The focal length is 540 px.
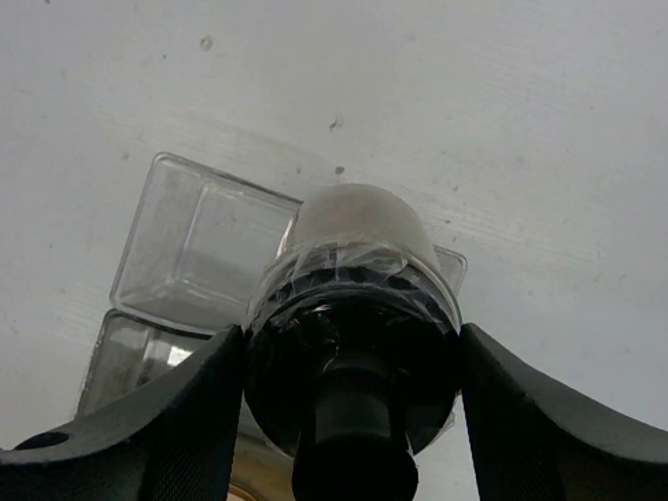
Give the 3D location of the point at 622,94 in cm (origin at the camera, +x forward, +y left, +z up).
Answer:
(30.6, -16.8, 9.1)

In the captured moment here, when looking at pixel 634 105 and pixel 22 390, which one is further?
pixel 22 390

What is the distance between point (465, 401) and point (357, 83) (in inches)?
8.90

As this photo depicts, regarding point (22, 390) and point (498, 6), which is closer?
point (498, 6)

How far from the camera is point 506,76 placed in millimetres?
310

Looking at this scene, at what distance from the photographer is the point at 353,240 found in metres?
0.144

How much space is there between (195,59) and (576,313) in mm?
272

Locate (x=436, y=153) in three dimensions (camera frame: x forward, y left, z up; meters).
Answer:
(0.315, -0.061, 0.057)

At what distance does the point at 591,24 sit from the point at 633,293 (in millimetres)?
160

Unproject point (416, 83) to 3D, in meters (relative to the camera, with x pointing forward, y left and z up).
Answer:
(0.313, -0.048, 0.097)

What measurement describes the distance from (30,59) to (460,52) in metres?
0.253

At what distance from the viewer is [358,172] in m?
0.318

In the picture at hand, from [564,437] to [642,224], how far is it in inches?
11.27

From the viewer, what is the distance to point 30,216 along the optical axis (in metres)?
0.332

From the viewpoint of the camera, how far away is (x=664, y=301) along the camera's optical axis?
0.313 metres

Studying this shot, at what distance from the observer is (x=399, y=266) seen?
13.5 centimetres

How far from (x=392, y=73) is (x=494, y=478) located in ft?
0.836

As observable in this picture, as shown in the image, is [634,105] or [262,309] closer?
[262,309]

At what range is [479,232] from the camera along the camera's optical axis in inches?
12.47

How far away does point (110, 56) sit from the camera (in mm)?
323

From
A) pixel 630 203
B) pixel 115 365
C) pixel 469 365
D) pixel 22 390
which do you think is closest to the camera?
pixel 469 365

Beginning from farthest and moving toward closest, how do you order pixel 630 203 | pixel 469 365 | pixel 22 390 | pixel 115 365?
pixel 22 390 > pixel 630 203 > pixel 115 365 > pixel 469 365

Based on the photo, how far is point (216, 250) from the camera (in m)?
0.327
